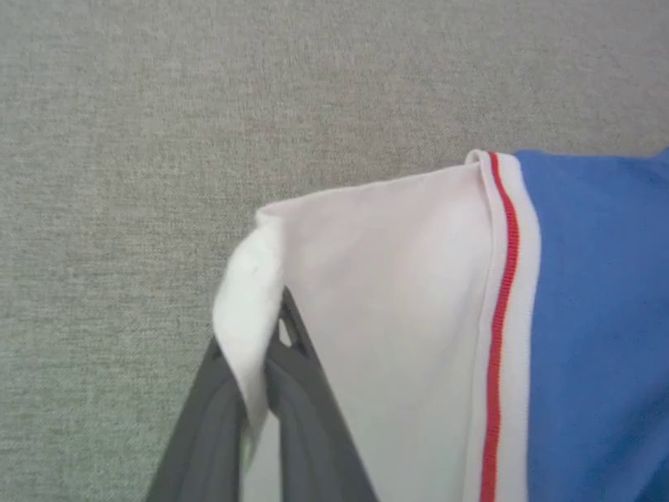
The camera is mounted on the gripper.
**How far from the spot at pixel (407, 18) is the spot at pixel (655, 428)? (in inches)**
7.4 in

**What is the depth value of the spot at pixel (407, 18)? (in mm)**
196 mm

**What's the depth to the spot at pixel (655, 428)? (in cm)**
13.6 cm

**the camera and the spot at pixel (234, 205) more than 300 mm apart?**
no

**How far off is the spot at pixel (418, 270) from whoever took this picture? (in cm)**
14.2 cm

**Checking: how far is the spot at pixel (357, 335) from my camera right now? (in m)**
0.131 m

